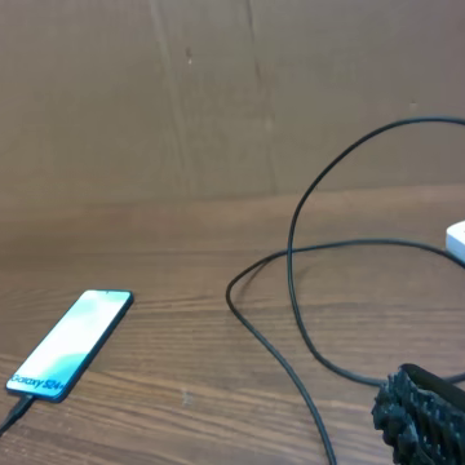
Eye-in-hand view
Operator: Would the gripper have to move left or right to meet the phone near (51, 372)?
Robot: The phone near (51, 372)? left.
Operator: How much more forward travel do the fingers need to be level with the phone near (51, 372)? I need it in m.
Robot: 0.253 meters in the pointing direction.
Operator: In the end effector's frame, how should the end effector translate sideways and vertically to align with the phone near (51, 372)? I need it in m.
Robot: It's 0.141 meters left and 0.236 meters down.
